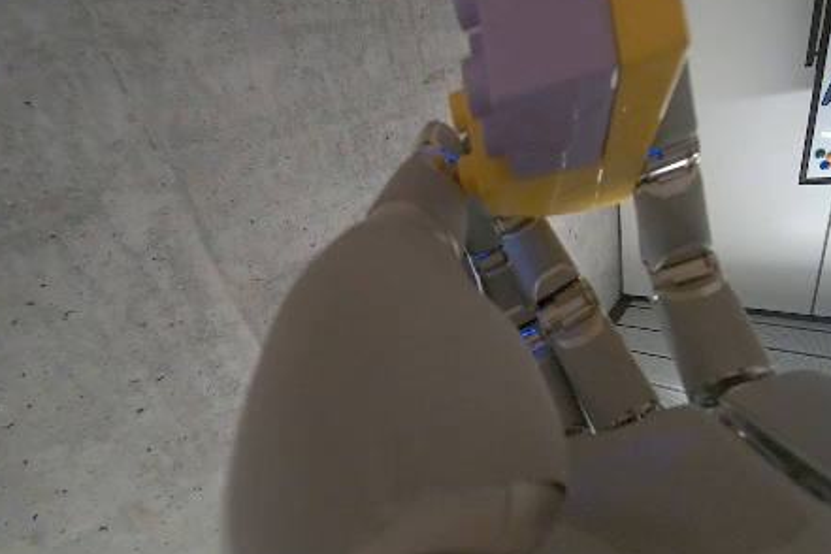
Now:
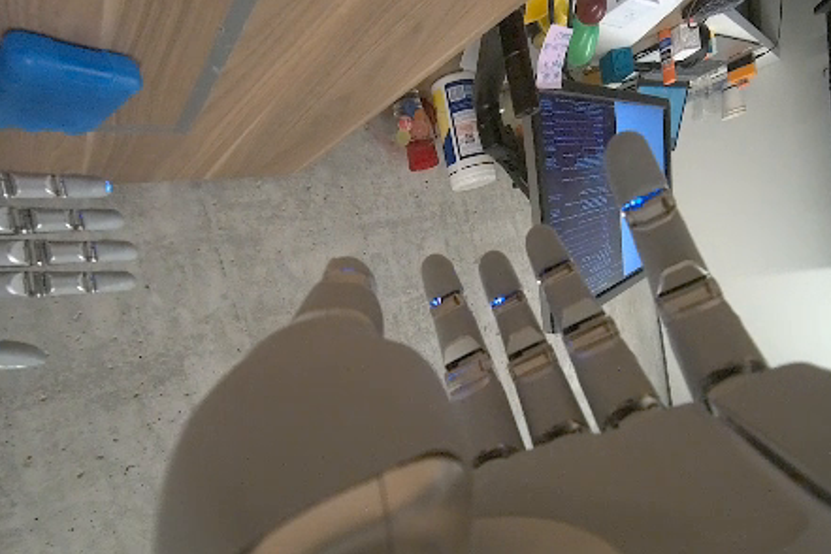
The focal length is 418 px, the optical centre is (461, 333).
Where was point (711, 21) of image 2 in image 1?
out of view
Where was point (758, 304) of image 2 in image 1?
[714, 135]
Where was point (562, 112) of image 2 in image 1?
out of view
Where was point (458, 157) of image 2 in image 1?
out of view
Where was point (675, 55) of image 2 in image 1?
out of view
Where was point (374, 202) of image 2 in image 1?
out of view
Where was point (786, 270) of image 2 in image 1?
[747, 96]
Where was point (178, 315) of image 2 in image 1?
[78, 141]
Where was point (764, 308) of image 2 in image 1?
[719, 139]
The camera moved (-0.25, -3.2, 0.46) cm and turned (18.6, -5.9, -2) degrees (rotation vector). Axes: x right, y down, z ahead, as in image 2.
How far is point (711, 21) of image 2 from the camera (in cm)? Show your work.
In image 1: out of view, so can't triangulate
Depth ≈ 105.3 cm
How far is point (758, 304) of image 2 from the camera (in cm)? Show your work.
In image 1: (714, 135)
Lens distortion: small, but non-square pixels can throw off triangulation
Depth ≈ 187.9 cm
